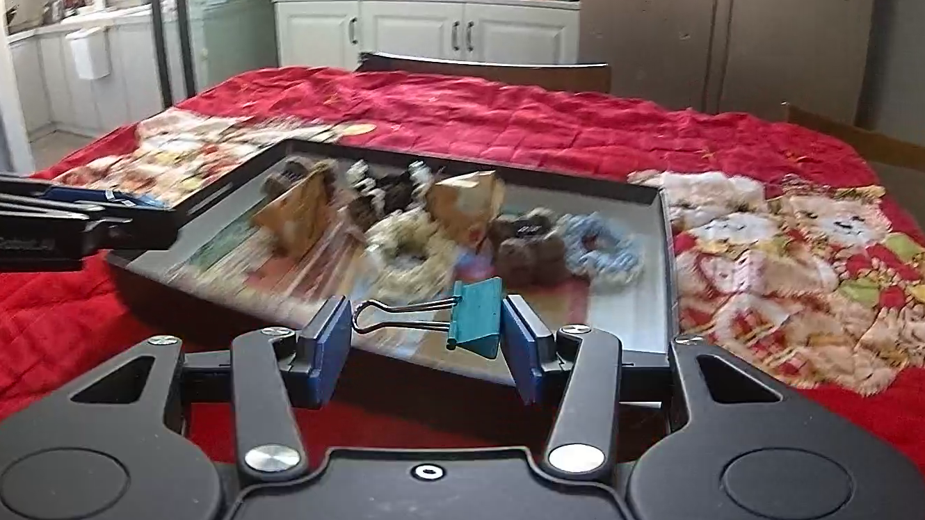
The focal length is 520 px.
Suppose the image is a map with north at the bottom. Is the teal binder clip at (470, 329) north of the brown snack packet at (462, 204)? yes
If objects were handed over in order from the top of the image to the bottom, which of the teal binder clip at (470, 329) or the brown snack packet at (462, 204) would be handed over first? the brown snack packet
After exchanging the positions of the brown snack packet at (462, 204) and the teal binder clip at (470, 329), would the camera see the teal binder clip at (470, 329) as the nearer of the two? no
